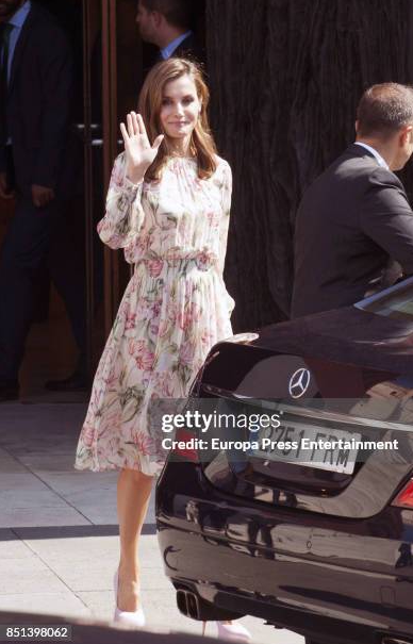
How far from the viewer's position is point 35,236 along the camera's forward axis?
16051 millimetres

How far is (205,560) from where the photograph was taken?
6.09m

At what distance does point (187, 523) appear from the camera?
244 inches

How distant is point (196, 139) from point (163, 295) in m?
0.59

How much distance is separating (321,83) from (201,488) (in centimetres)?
685

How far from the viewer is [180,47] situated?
1417cm

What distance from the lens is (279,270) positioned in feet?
44.0

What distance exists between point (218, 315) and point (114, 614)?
1030mm

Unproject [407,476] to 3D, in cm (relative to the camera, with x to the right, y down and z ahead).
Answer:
(44, 34, 547)

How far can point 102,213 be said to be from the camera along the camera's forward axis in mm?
15798

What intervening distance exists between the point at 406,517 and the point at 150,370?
2637mm

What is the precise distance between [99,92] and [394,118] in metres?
7.69

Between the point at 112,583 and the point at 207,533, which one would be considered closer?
the point at 207,533

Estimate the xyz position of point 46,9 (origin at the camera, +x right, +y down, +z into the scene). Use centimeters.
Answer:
(-109, -212, 1703)

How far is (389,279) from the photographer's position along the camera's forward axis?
787cm

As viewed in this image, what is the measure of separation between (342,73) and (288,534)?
7145mm

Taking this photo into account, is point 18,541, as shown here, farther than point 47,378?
No

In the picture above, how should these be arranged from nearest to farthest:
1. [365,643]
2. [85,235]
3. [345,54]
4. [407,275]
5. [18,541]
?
[365,643] → [407,275] → [18,541] → [345,54] → [85,235]

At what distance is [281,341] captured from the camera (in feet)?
20.5

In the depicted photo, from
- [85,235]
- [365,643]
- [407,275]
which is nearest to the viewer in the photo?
[365,643]

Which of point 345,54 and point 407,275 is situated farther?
point 345,54

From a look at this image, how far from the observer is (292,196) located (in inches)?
521

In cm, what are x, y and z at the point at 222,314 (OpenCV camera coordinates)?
(5, -2, 811)
